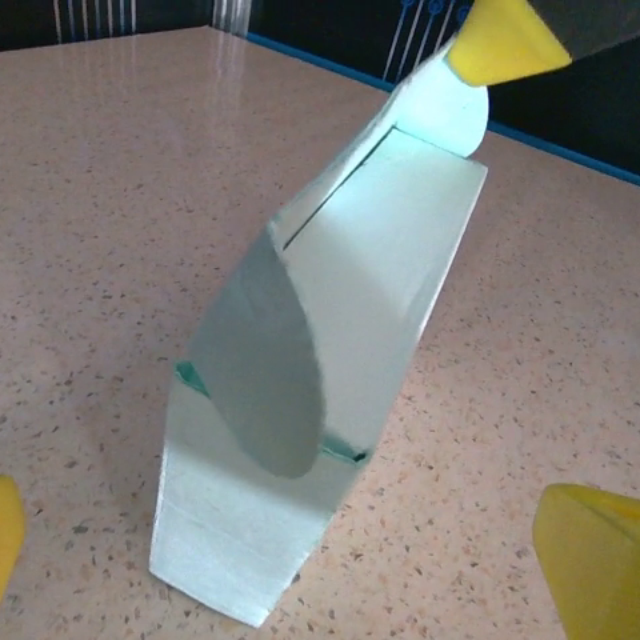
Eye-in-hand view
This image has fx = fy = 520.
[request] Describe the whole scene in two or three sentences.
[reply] A pale blue-white folded card item, with a rounded flap and a long flat panel, is gripped at its top by a yellow fingertip. Below it is a beige speckled surface with a blue edge, and the background beyond is dark with some light lines. More yellow pieces poke in at the lower left and lower right.
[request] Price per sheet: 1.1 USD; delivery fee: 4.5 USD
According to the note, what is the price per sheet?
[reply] 1.1 USD
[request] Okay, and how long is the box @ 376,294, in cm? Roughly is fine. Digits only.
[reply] 19
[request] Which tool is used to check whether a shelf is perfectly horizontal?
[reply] A spirit level
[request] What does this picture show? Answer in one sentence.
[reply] A pale, folded paper or card object with an open flap is held up by a yellow-tipped gripper above a speckled surface.
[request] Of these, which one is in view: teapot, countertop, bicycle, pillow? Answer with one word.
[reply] Countertop
